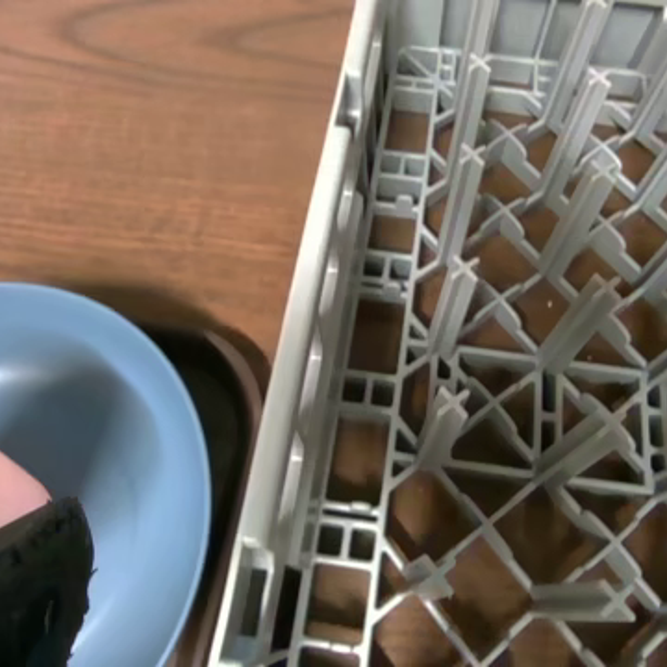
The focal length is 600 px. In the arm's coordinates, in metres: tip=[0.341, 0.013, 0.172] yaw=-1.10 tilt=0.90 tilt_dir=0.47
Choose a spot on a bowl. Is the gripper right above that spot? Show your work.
Bowl: pixel (50, 377)
Spot straight below the gripper: (371, 605)
Error right in the image ≈ -0.153 m
Error up in the image ≈ 0.096 m
Image right, in the arm's axes = (cos(yaw), sin(yaw)) = (cos(-1.10), sin(-1.10)) = (0.454, -0.891)
Image up, in the arm's axes = (-sin(yaw), cos(yaw)) = (0.891, 0.454)
Move = error right × image right + error up × image up = -0.153 × (0.454, -0.891) + 0.096 × (0.891, 0.454) = (0.016, 0.180) m
New position = tip + move = (0.341, 0.013) + (0.016, 0.180) = (0.357, 0.193) m
Length of the move = √(0.016² + 0.180²) = 0.181 m
Lined up (within 0.02 m)? 0.181 ≥ 0.02, so no
